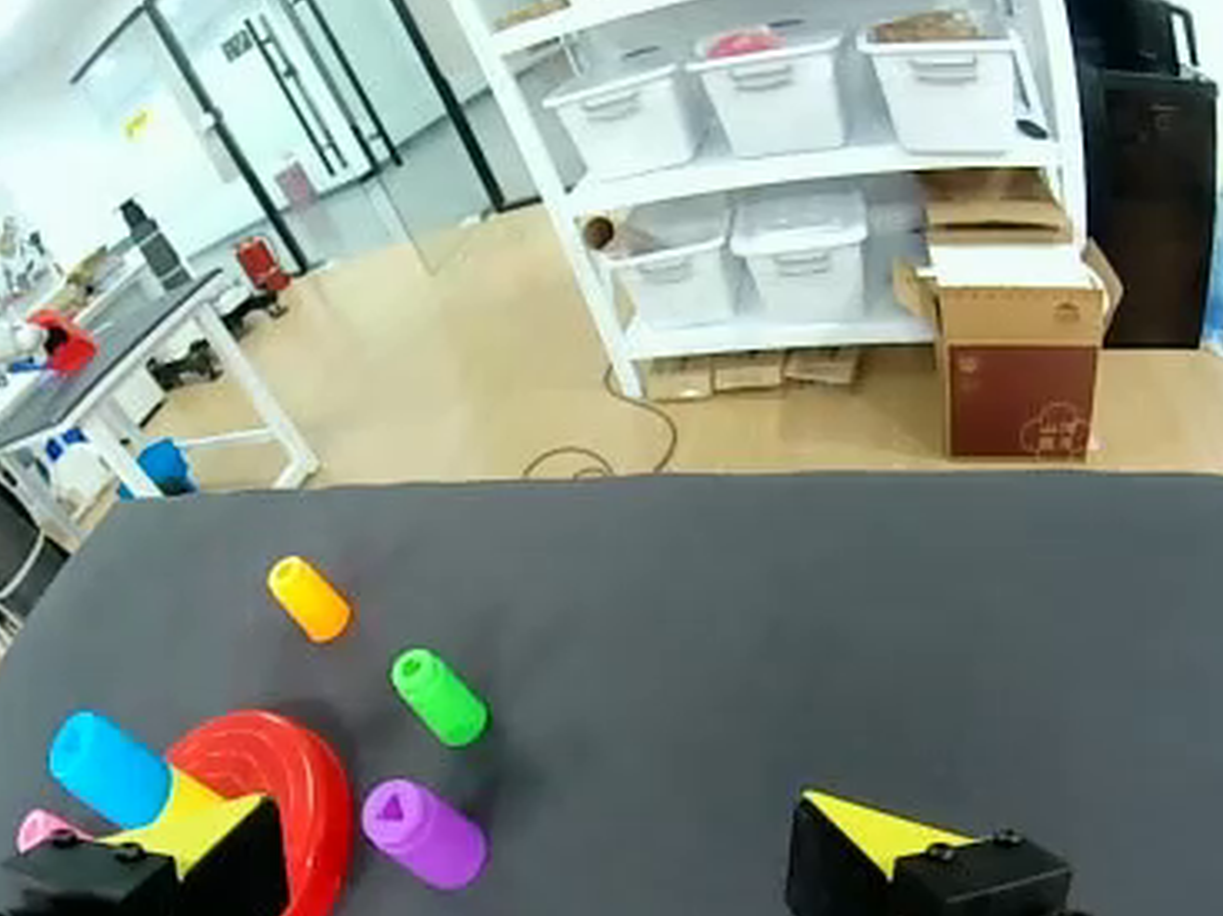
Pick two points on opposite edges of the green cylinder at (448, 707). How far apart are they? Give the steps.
Physical span ≈ 5.8 cm
Endpoints: (398, 657), (478, 737)
Apparent span = √((478 - 398)² + (737 - 657)²) = 113 px
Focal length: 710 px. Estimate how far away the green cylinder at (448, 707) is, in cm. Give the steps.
Depth = focal length × physical span / apparent span = 710 × 5.8 / 113 = 36.4 cm
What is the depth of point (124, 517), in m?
0.74
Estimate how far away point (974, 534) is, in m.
0.32
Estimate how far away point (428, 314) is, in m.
2.86
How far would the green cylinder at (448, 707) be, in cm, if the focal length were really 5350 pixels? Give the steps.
Depth = focal length × physical span / apparent span = 5350 × 5.8 / 113 = 274.6 cm
